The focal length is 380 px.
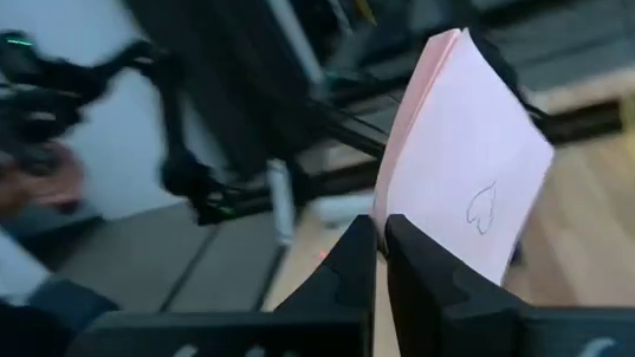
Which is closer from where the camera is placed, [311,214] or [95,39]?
[311,214]

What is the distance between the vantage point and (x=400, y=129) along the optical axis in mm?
114

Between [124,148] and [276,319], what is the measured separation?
348.1 centimetres

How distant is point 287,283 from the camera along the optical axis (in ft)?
1.921

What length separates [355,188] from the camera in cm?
69.2

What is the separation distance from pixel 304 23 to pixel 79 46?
5.852 ft

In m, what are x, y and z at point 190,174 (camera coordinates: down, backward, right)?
(-0.009, -0.773, -0.246)

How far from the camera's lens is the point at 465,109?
123mm

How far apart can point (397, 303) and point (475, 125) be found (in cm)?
7.3

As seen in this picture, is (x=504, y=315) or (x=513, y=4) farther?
(x=513, y=4)

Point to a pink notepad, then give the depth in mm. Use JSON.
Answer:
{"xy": [470, 177], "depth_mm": 130}

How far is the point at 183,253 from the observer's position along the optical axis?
8.423 ft

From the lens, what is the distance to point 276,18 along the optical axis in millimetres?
3222

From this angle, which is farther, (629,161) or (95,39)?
(95,39)

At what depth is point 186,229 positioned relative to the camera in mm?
2834

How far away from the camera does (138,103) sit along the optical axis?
9.605 feet

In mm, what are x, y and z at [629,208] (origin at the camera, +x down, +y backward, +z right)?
(35, -410, 357)

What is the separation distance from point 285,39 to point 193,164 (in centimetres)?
276.5
